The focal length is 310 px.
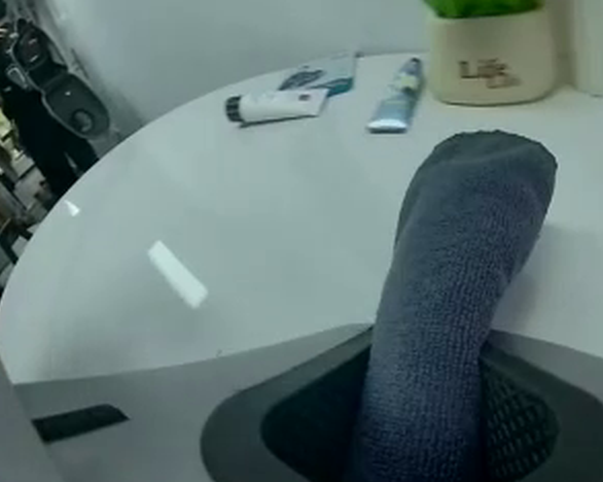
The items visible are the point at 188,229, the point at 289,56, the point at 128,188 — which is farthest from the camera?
the point at 289,56

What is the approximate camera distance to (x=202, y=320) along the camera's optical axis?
0.708 feet

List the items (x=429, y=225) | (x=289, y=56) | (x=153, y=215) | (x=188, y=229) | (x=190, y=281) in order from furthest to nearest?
(x=289, y=56)
(x=153, y=215)
(x=188, y=229)
(x=190, y=281)
(x=429, y=225)

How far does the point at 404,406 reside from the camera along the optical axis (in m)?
0.077

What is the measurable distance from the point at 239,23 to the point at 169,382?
24.64 inches

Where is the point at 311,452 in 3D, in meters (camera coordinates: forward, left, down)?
(0.079, 0.001, 0.055)

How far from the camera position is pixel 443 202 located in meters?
0.092

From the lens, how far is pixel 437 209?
9.3 cm

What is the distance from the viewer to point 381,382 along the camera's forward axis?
0.275 feet

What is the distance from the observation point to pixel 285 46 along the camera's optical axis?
1.693 feet

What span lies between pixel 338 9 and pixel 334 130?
0.237 m

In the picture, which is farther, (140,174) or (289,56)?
(289,56)

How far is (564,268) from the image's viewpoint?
4.66 inches

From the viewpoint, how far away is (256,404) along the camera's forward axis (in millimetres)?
70

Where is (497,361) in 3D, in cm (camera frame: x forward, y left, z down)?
(7.0, -4.8, 3.4)

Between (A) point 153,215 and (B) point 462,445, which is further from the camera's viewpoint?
(A) point 153,215

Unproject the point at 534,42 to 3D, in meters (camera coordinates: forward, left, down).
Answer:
(0.159, -0.168, -0.150)

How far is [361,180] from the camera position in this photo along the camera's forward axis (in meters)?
0.229

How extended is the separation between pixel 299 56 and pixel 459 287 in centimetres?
54.7

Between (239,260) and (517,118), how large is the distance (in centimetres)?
23.9

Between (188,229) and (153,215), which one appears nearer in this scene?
(188,229)

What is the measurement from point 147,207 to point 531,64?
40.7 cm

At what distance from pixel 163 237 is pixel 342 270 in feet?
0.625
